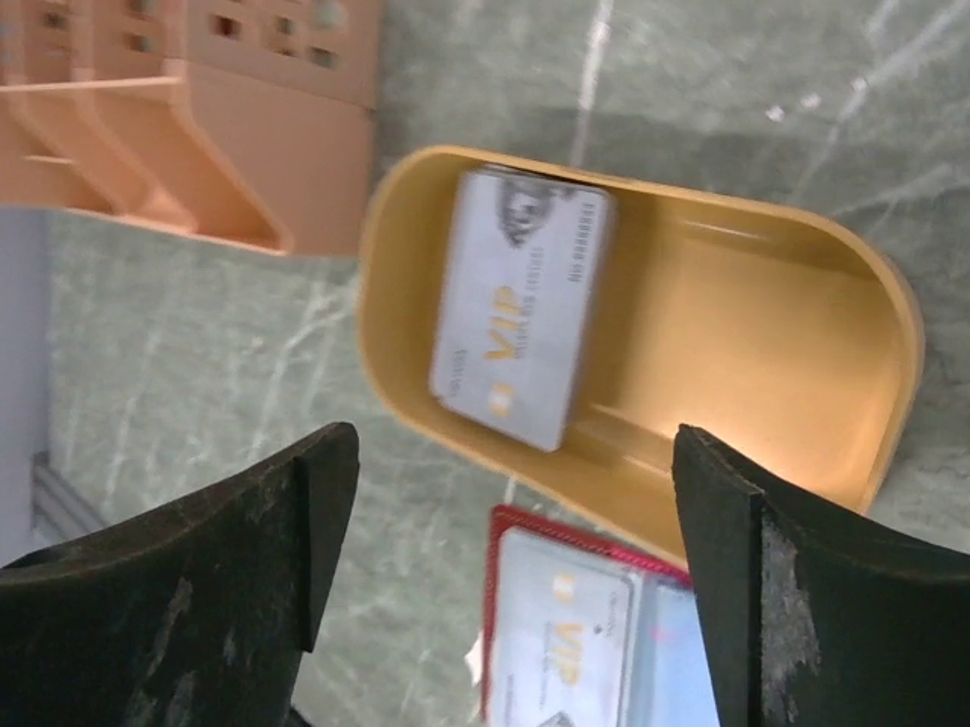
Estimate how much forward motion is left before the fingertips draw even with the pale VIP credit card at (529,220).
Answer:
Roughly 9.4 cm
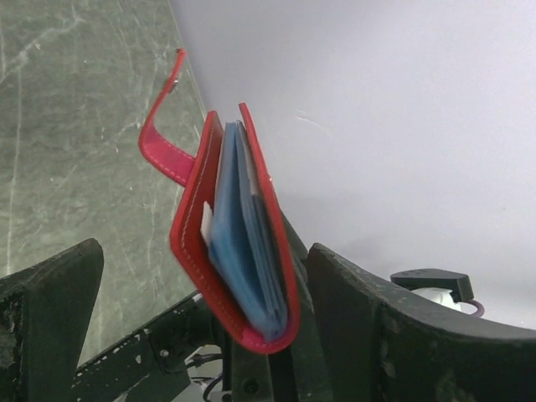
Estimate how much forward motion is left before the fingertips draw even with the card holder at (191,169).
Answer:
Roughly 2.6 cm
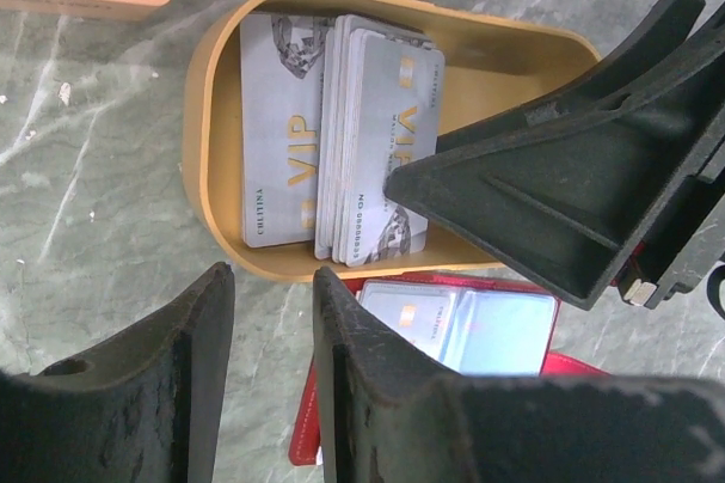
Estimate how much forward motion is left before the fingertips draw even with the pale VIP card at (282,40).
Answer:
Roughly 8.2 cm
